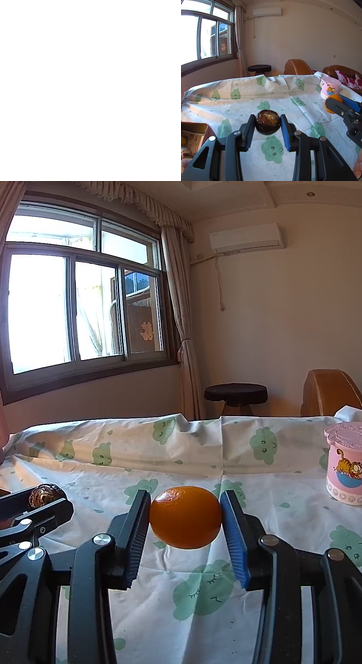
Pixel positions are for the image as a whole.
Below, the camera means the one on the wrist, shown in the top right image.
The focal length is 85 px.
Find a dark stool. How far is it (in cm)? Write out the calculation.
Pixel: (259, 68)
Edge pixels: (247, 69), (271, 71)
Size in pixels = √((271 − 247)² + (71 − 69)²) = 24 px
Actual size ≈ 57.6 cm
Depth = focal length × actual size ÷ size in pixels = 85 × 57.6 ÷ 24 = 204.0 cm
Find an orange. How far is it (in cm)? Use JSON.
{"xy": [336, 97], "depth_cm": 11.1}
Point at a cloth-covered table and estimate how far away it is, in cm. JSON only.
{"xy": [245, 100], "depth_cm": 31.5}
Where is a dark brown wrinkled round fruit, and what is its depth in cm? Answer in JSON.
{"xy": [268, 122], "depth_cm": 10.3}
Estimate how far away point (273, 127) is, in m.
0.103
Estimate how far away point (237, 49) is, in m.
1.937
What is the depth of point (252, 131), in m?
0.094
